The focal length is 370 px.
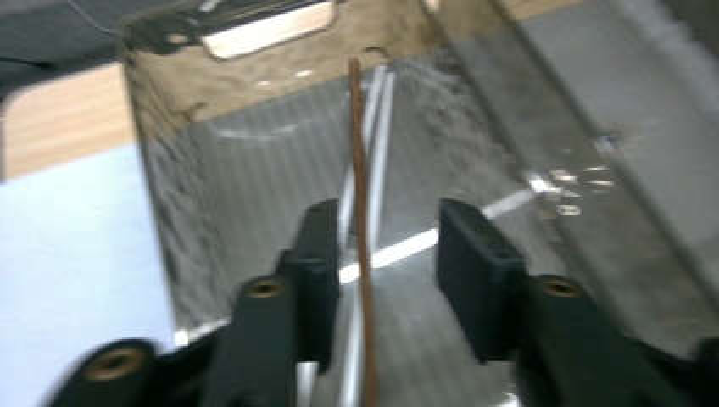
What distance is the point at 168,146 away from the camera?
0.194m

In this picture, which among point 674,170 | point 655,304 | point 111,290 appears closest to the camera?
point 655,304

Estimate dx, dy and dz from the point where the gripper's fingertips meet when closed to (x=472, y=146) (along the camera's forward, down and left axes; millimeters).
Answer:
(81, -36, -50)

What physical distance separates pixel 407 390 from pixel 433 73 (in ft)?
0.568

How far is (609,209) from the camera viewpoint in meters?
0.165

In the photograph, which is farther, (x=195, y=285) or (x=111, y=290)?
(x=111, y=290)

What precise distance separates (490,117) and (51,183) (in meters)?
0.270

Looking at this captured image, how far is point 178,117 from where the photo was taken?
0.774 ft

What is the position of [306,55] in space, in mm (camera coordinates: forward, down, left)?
(257, -104, 36)

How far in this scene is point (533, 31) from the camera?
27.6 cm

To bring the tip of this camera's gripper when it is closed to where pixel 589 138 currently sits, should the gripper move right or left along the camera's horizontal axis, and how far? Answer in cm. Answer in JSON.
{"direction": "right", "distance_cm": 9.2}

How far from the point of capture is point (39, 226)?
22.7 centimetres

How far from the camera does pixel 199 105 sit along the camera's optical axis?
0.255 m

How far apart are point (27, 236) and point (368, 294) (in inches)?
8.37

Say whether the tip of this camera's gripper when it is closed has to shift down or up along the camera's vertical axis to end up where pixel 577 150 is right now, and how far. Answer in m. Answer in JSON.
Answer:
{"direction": "up", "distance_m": 0.032}

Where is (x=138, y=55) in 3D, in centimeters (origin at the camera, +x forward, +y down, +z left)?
(19.9, -8.1, 12.0)

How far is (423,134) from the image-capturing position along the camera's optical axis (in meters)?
0.243

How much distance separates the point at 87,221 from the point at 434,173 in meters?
0.220

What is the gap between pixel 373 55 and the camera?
268 mm

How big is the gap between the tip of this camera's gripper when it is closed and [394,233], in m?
0.109

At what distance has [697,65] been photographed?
0.820ft

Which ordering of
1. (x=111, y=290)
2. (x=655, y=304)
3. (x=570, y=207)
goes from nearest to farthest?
1. (x=655, y=304)
2. (x=570, y=207)
3. (x=111, y=290)

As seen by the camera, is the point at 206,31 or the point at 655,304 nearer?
the point at 655,304

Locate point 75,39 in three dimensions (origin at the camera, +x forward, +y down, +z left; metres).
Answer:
(1.186, -0.532, 0.919)

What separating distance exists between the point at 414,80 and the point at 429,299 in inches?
5.43

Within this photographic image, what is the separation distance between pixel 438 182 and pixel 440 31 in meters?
0.088

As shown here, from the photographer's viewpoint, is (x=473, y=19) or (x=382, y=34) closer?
(x=473, y=19)
